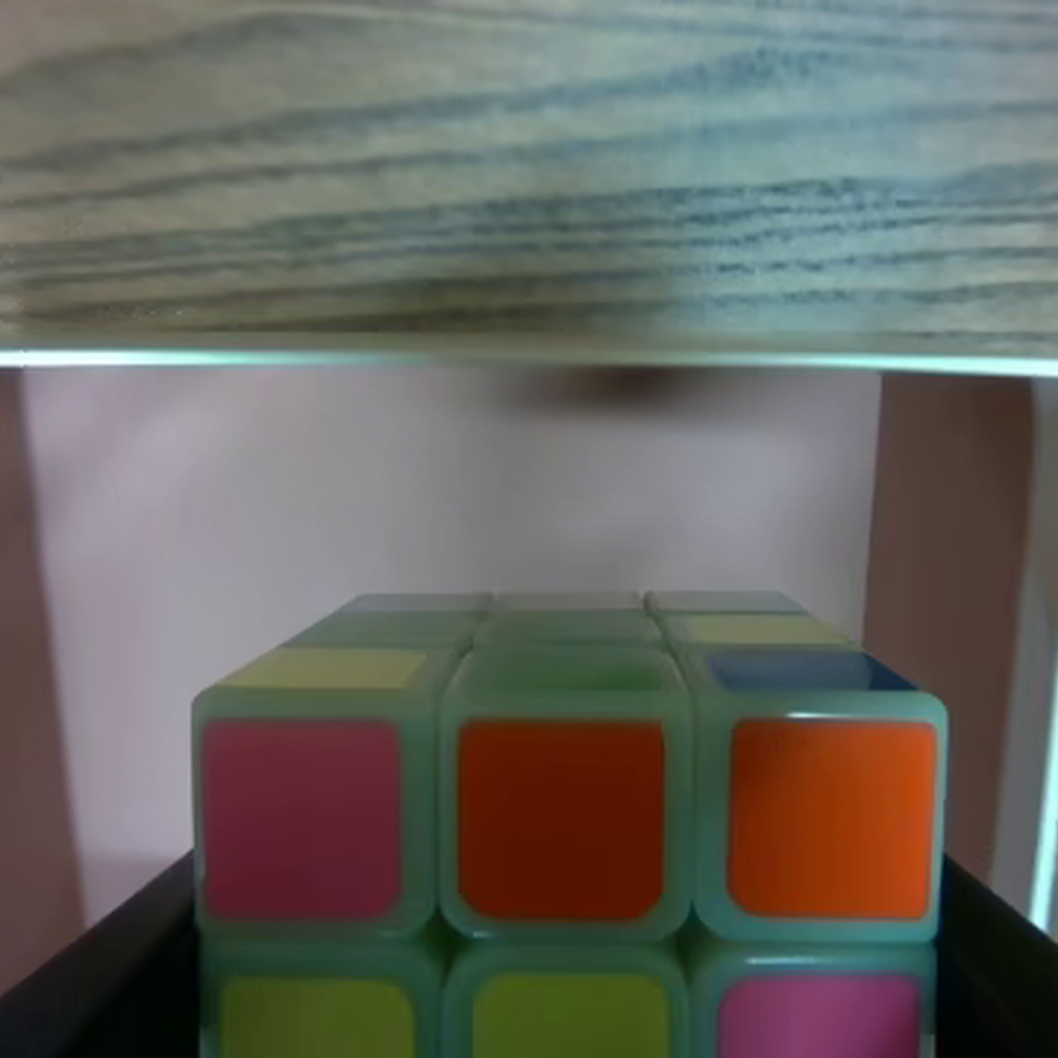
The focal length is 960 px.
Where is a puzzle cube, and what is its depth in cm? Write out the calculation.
Location: (562, 818)
Endpoints: (442, 793), (689, 793)
Span in the image = 689 - 442 = 247 px
Actual span ≈ 1.8 cm
Distance = focal length * actual span / span in the image = 960 * 1.8 / 247 = 7.0 cm
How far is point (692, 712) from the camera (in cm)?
6.9
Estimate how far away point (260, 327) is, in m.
0.204
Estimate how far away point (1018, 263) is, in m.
0.192
